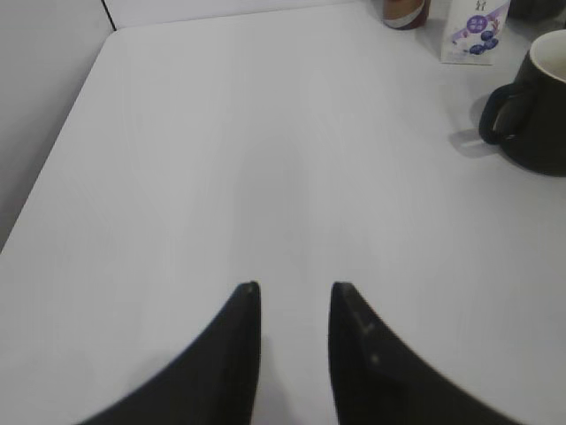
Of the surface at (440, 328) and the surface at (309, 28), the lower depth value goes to the surface at (440, 328).
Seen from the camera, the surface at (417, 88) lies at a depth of 46.1 centimetres.
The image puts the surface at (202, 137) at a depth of 44.2 centimetres.
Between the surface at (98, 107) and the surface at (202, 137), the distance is 14.2 centimetres.
